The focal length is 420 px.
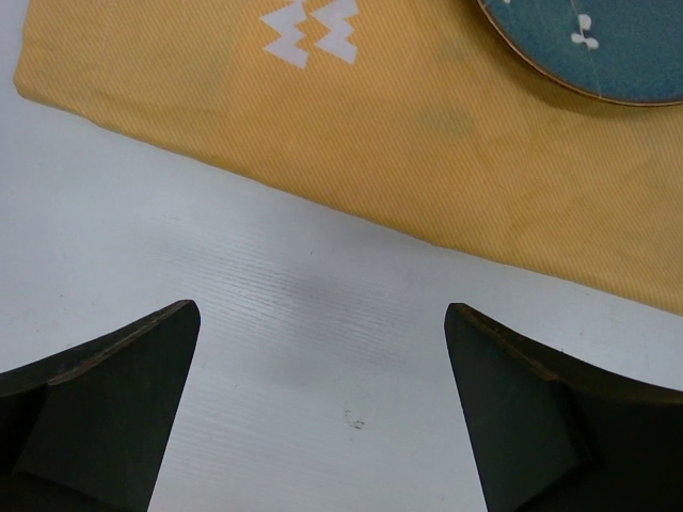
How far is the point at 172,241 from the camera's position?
0.828 ft

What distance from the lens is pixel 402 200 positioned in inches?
9.48

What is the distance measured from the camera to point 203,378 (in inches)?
10.60

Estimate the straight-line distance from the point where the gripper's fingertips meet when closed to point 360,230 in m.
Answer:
0.110

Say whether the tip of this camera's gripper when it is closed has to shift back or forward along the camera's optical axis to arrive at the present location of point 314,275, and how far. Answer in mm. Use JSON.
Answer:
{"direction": "forward", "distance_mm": 107}

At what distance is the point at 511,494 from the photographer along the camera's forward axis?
9.4 cm

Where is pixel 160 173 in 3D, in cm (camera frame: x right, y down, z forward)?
(-10.4, -5.3, 24.5)

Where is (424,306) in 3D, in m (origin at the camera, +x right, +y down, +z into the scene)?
(0.054, 0.027, 0.260)

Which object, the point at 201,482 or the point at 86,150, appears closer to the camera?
the point at 86,150

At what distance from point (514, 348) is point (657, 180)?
214mm

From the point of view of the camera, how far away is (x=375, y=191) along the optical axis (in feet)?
0.789

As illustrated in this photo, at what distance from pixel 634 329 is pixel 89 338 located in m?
0.348

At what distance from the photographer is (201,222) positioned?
0.250 metres

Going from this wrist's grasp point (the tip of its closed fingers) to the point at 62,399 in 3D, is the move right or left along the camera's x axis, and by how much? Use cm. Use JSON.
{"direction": "left", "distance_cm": 4.5}

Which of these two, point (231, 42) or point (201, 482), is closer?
point (231, 42)

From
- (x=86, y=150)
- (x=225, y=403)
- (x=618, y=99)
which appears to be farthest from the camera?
(x=225, y=403)

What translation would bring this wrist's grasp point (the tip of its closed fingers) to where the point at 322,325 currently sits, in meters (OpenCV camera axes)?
(-0.004, 0.022, 0.113)

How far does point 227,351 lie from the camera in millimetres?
266

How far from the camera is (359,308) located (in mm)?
260

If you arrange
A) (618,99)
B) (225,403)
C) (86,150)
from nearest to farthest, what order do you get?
(618,99), (86,150), (225,403)

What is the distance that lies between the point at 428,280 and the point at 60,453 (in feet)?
0.695

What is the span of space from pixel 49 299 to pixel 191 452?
0.444 ft

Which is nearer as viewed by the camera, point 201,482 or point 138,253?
point 138,253

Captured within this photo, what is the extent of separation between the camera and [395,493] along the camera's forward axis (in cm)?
28.5

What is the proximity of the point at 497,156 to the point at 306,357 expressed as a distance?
167mm

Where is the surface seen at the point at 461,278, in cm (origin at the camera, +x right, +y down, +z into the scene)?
(7.6, 1.0, 25.7)

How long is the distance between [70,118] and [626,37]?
30.9cm
